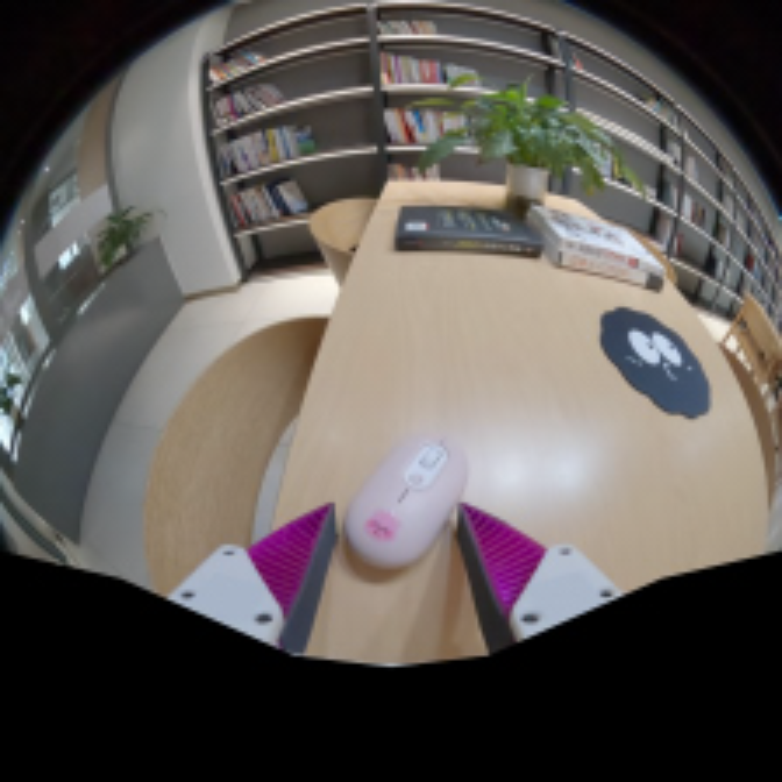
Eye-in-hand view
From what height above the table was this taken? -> It's 216 mm up.
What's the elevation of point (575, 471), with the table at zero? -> Its height is 0 mm.
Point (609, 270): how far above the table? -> Its height is 15 mm.
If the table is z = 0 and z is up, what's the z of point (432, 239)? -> It's 23 mm up.
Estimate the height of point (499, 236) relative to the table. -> It's 30 mm up.
